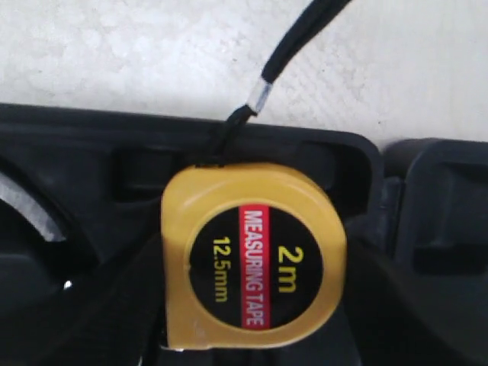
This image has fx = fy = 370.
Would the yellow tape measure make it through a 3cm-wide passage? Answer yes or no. no
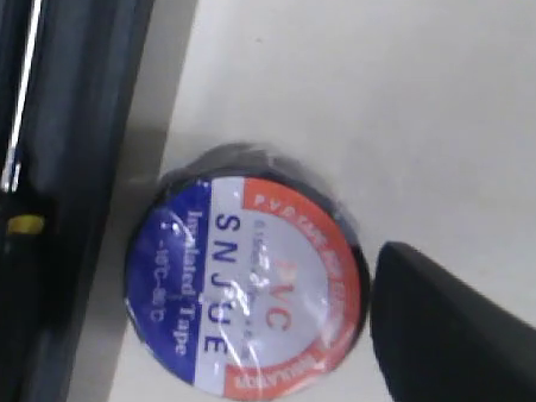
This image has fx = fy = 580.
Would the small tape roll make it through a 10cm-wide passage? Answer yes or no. yes
